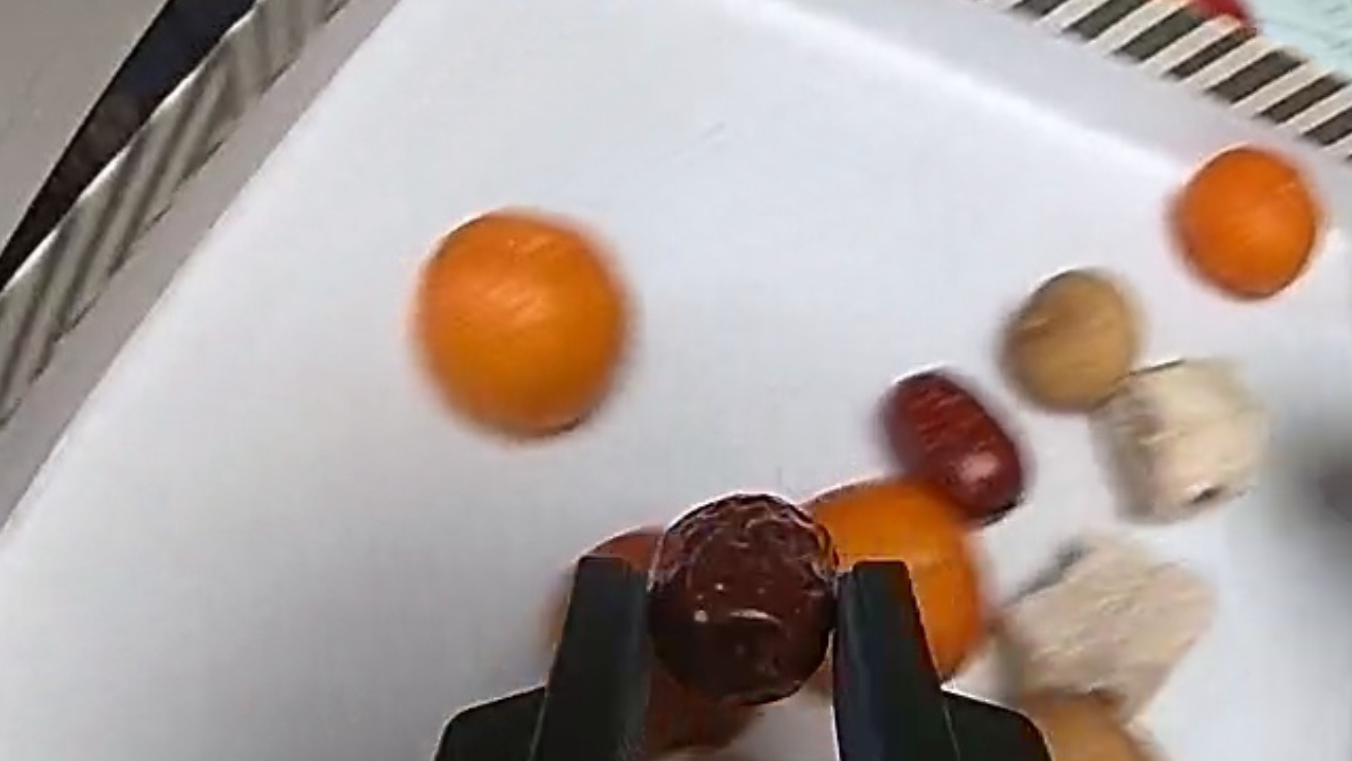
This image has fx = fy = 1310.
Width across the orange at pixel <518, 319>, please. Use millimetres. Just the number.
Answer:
32
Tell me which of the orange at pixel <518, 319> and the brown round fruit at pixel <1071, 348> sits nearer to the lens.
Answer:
orange
